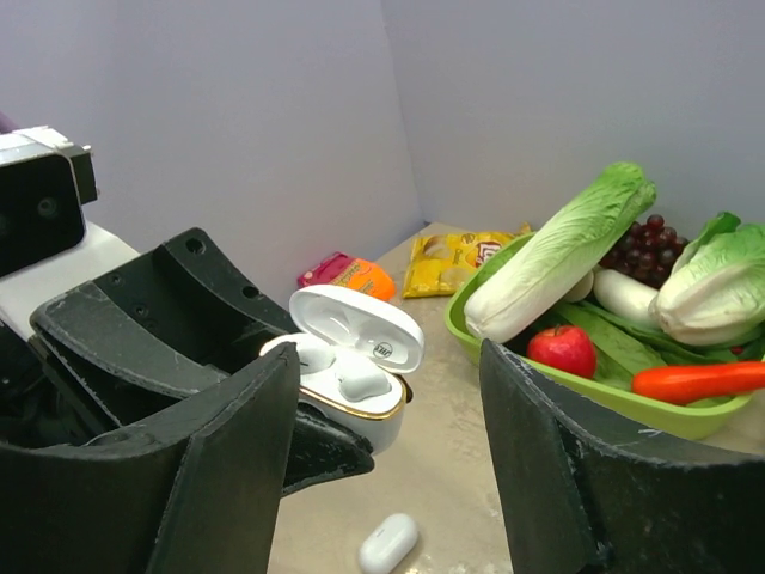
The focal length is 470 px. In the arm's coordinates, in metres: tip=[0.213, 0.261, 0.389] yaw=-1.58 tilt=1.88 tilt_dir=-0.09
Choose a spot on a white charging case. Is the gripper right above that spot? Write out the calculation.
White charging case: pixel (349, 319)
Spot straight below the gripper: (395, 376)
Gap right in the image ≈ -0.013 m
Gap up in the image ≈ 0.017 m
Image right, in the arm's axes = (cos(yaw), sin(yaw)) = (cos(-1.58), sin(-1.58)) = (-0.009, -1.000)
Image up, in the arm's axes = (-sin(yaw), cos(yaw)) = (1.000, -0.009)
Move = gap right × image right + gap up × image up = -0.013 × (-0.009, -1.000) + 0.017 × (1.000, -0.009) = (0.017, 0.013) m
New position = tip + move = (0.213, 0.261) + (0.017, 0.013) = (0.230, 0.274) m
Distance to move = √(0.017² + 0.013²) = 0.021 m
Lined up (within 0.02 m)? 0.021 ≥ 0.02, so no
